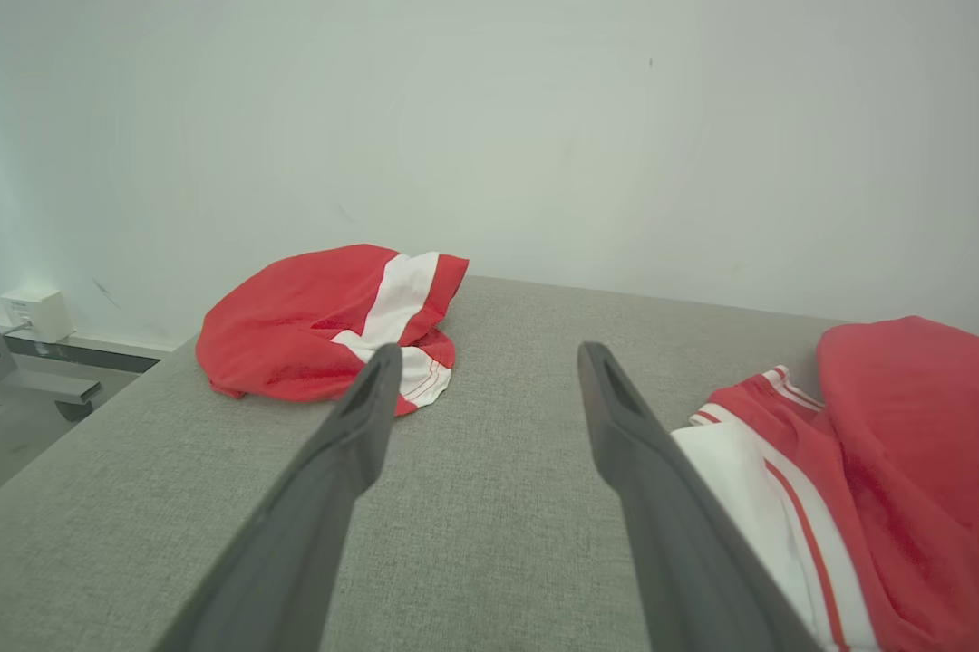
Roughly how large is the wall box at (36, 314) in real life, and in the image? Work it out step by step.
True size ≈ 10.1 cm
Opposite edges: (29, 291), (46, 342)
Size in pixels = √((46 − 29)² + (342 − 291)²) = 54 px
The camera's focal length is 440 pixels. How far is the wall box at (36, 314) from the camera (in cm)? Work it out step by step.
Depth = focal length × true size ÷ size in pixels = 440 × 10.1 ÷ 54 = 82.3 cm
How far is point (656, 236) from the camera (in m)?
0.626
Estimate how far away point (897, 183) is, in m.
0.560
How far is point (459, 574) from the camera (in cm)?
20.6
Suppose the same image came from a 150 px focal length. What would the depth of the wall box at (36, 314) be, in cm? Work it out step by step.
Depth = focal length × true size ÷ size in pixels = 150 × 10.1 ÷ 54 = 28.1 cm
